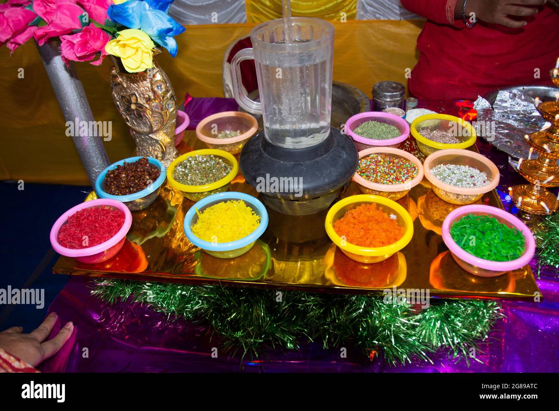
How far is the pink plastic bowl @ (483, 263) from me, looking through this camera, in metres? 0.592 metres
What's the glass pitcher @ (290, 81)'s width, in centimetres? 16.8 centimetres
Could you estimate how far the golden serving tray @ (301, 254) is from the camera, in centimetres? 66.8 centimetres
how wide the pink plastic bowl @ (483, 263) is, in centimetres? 12.0 centimetres
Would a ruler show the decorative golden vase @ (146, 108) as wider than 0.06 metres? Yep
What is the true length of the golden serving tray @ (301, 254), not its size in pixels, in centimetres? 63.1 centimetres
